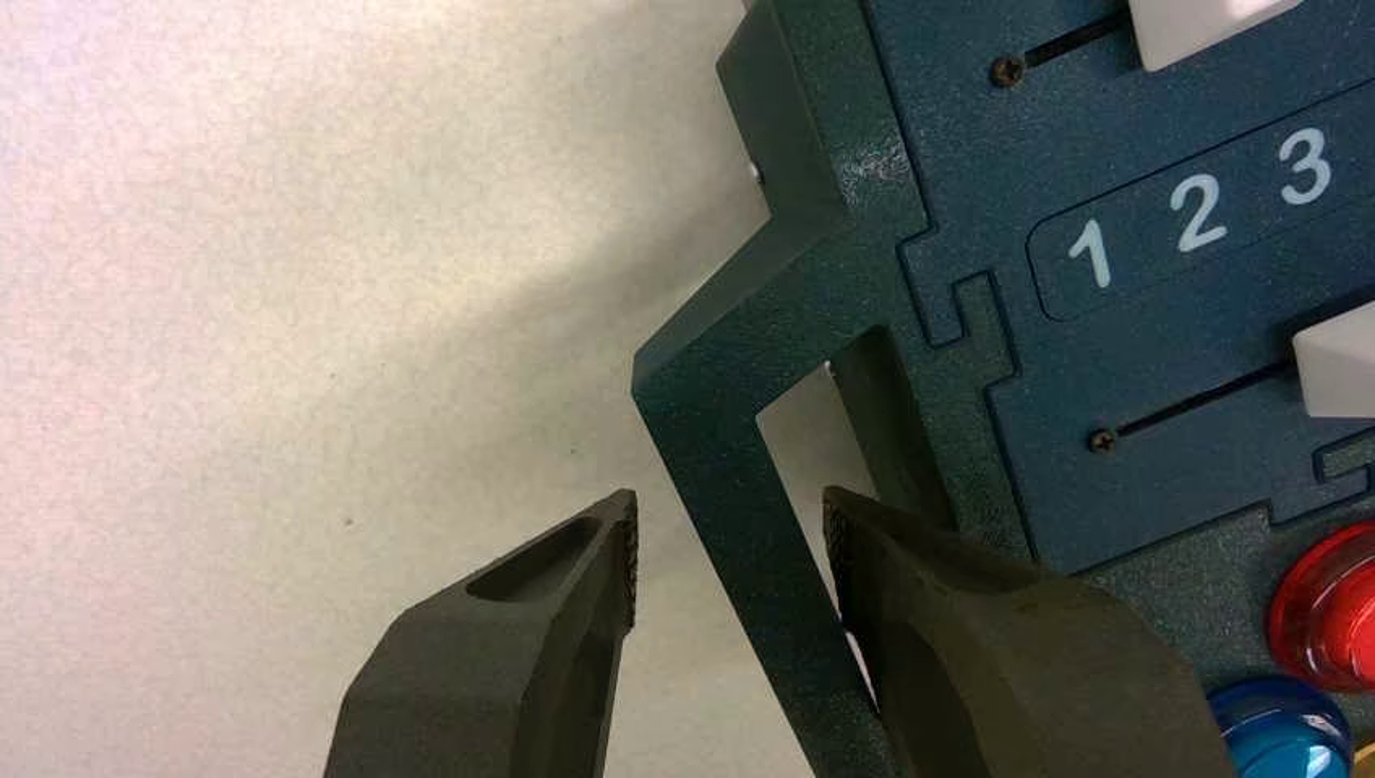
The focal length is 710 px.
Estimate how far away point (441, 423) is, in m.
0.194
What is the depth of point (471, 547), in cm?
20.5
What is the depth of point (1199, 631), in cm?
11.8
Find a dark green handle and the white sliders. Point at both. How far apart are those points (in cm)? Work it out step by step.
Dark green handle: at (748, 537), depth ≈ 10.7 cm
White sliders: at (1343, 362), depth ≈ 9.4 cm
Offset across the image ≈ 8.4 cm
Depth offset = 10.7 - 9.4 = 1.3 cm
Total distance = √(offset across the image² + depth offset²) = √(8.4² + 1.3²) = 8.5 cm
